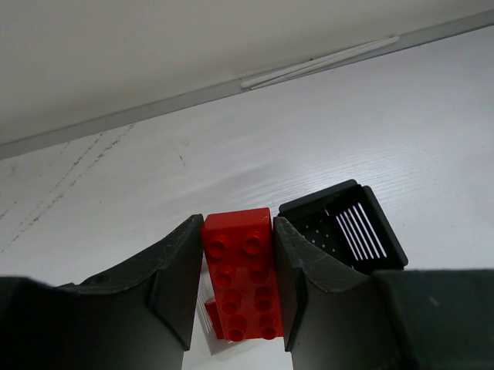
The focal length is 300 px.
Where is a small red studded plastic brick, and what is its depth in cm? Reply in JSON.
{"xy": [235, 237], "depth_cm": 13.1}
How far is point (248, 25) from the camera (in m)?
0.327
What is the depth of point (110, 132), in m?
0.370
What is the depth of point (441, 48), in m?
0.415
